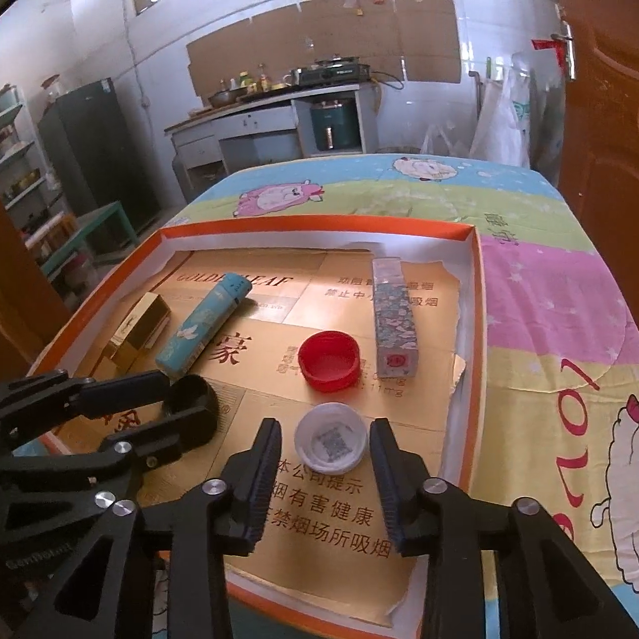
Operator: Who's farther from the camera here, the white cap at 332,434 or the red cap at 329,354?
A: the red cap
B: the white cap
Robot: A
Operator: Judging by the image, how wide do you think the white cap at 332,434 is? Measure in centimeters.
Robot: 3.0 centimetres
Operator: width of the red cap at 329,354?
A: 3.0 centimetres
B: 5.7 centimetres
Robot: A
